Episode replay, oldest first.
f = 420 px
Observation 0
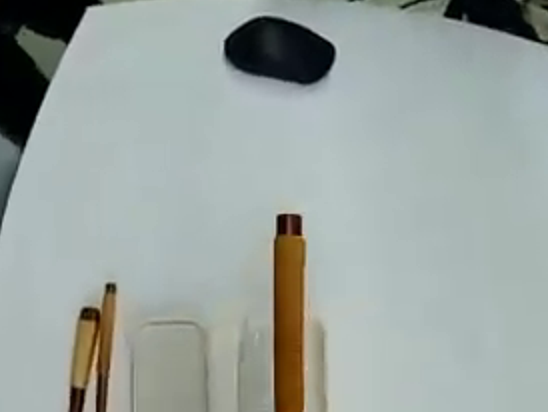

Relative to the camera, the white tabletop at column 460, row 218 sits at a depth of 313 mm.
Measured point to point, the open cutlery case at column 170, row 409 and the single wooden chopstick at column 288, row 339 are 168 mm apart.
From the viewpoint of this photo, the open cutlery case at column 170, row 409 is 238 mm away.
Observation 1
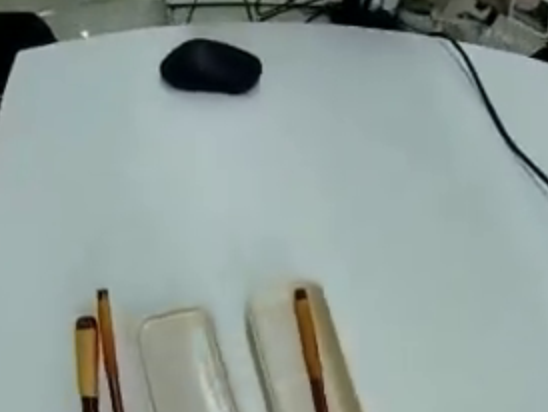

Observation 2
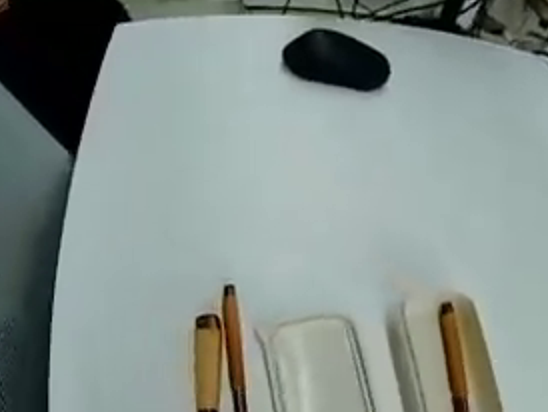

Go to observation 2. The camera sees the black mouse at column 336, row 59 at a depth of 372 mm.
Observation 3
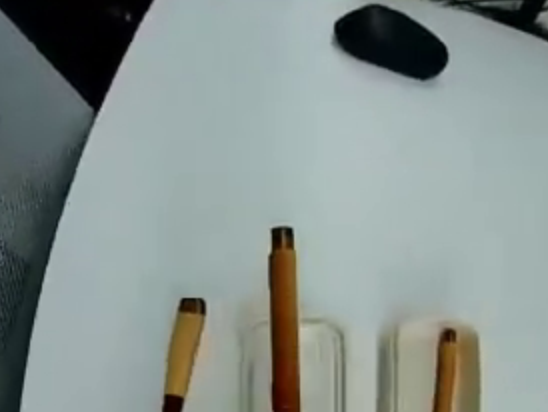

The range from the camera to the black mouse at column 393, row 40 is 330 mm.
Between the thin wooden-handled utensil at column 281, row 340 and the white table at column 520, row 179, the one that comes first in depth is the thin wooden-handled utensil.
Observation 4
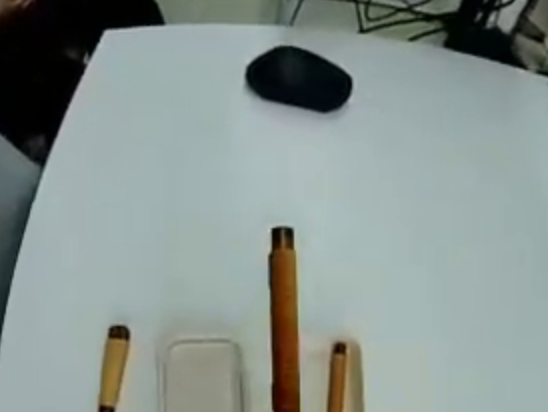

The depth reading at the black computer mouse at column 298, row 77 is 381 mm.
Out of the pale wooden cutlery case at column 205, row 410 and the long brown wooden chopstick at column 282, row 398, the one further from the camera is the pale wooden cutlery case.
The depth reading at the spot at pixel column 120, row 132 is 361 mm.
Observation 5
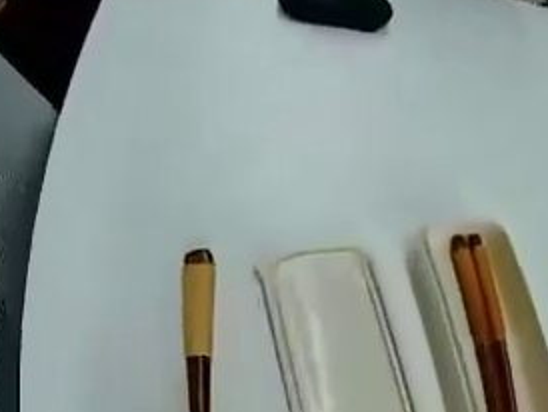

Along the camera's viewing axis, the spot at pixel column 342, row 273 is 207 mm out.
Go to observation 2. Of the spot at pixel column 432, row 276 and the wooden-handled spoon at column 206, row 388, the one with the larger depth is the spot at pixel column 432, row 276.
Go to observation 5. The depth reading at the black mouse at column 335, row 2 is 338 mm.
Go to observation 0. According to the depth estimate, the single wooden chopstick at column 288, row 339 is 114 mm from the camera.
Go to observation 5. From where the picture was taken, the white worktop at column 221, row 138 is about 259 mm away.
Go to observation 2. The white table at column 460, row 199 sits 312 mm from the camera.
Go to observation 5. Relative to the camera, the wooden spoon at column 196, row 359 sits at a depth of 176 mm.
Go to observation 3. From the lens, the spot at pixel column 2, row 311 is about 233 mm away.
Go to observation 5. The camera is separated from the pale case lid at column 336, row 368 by 179 mm.
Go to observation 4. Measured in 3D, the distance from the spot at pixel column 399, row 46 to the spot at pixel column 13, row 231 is 444 mm.
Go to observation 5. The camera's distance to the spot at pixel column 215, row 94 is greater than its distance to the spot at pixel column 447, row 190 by 42 mm.
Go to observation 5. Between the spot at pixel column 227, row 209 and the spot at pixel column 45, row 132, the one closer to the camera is the spot at pixel column 227, row 209.
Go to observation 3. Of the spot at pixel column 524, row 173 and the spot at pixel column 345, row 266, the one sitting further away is the spot at pixel column 524, row 173.
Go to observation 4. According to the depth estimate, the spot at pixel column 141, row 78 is 402 mm from the camera.
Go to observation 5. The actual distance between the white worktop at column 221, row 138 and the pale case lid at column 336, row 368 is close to 153 mm.
